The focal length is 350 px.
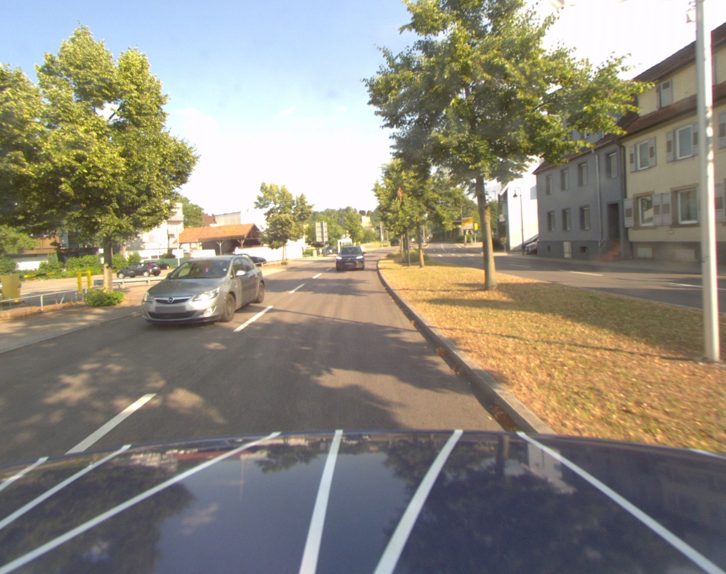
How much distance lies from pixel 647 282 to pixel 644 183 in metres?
10.2

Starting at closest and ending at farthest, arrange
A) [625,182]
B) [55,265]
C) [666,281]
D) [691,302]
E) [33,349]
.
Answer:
[33,349], [691,302], [666,281], [625,182], [55,265]

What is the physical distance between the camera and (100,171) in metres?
7.70

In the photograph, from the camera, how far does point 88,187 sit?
773 cm

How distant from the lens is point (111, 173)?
797 cm

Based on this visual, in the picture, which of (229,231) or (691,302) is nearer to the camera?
(691,302)

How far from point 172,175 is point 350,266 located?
14289 mm

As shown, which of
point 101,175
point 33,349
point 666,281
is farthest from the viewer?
point 666,281

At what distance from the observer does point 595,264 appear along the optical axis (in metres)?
21.6

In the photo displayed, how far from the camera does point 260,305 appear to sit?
33.3 ft

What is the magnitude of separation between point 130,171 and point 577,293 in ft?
42.2

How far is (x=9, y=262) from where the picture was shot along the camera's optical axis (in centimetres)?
3781

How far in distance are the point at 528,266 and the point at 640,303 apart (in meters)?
14.1

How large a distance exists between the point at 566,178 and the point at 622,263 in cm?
892

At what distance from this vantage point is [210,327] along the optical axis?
7110 millimetres

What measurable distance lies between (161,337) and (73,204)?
5916 millimetres

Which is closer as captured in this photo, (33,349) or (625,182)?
(33,349)

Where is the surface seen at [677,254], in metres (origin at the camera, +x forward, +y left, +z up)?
(18.00, -14.97, 1.64)

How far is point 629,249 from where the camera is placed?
69.0 feet

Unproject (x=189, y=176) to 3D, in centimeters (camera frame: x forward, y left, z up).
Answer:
(1101, 577, 365)

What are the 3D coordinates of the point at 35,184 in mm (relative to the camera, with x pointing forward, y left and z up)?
(8011, 8137, 2535)

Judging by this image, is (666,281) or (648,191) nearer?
(666,281)

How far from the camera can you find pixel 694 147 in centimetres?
1637
